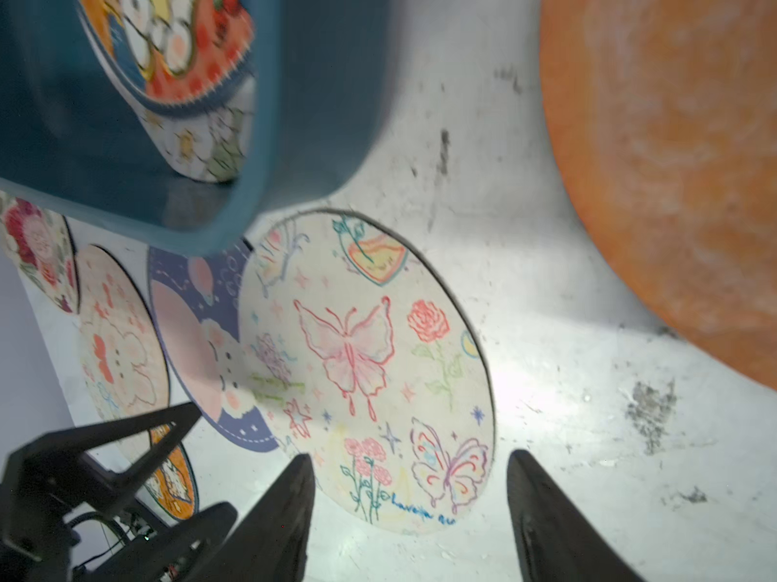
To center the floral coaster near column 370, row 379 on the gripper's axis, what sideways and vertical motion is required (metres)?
0.022 metres to the left, then 0.036 metres down
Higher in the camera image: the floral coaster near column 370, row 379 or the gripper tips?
the floral coaster near column 370, row 379
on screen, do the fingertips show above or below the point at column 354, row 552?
above
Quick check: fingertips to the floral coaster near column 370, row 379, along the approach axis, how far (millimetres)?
about 78 millimetres
